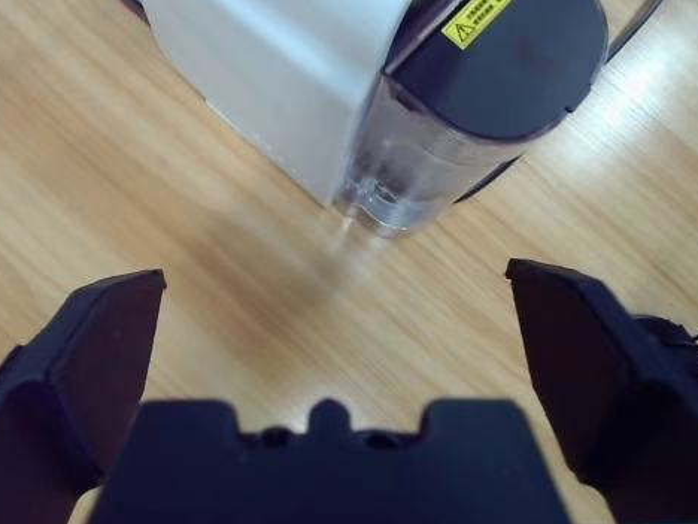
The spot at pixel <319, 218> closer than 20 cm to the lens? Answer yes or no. no
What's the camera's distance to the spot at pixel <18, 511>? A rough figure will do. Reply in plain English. The distance from the camera to the spot at pixel <18, 511> is 6 cm.
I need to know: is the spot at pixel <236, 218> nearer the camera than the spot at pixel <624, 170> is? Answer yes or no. yes
